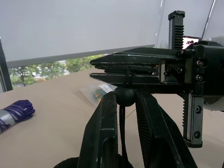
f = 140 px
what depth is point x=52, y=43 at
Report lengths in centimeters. 74.7 centimeters
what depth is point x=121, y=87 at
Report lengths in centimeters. 10.7 centimeters
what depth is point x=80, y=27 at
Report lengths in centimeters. 81.2 centimeters
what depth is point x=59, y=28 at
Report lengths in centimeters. 74.1 centimeters
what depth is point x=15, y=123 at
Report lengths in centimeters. 34.0 centimeters
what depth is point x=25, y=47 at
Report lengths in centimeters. 67.1 centimeters
